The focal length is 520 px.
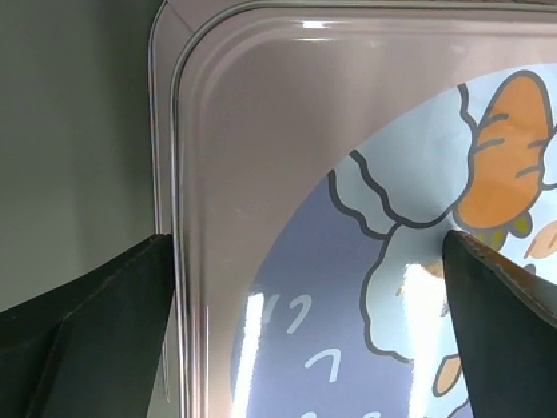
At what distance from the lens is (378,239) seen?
0.14 meters

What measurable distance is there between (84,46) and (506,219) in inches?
5.23

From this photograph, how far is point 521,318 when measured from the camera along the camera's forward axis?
0.09 m

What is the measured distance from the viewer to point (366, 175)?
0.420 ft

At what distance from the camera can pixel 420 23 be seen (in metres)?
0.11

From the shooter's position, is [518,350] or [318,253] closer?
[518,350]

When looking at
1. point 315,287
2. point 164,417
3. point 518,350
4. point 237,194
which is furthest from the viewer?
point 164,417

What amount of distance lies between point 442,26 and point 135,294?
0.09m

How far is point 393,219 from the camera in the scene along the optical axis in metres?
0.14

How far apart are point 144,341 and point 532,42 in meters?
0.12

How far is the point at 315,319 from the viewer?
0.15 m

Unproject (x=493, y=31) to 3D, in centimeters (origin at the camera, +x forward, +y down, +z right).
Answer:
(11.9, -4.2, 5.1)

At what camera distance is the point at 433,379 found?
0.18 metres

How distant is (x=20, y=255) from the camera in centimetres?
17.4

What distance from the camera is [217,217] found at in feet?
0.40

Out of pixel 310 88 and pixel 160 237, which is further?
pixel 160 237

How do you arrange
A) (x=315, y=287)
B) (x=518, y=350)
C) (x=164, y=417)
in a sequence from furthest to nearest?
(x=164, y=417)
(x=315, y=287)
(x=518, y=350)

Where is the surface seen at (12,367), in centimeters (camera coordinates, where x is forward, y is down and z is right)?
(7.3, 2.1, -3.6)

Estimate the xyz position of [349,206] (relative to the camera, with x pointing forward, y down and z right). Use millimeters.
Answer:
(131, -1, 18)

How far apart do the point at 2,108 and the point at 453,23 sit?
4.86 inches

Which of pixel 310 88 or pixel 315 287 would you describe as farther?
pixel 315 287

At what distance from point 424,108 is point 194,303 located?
0.07m

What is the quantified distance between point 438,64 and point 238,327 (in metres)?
0.08
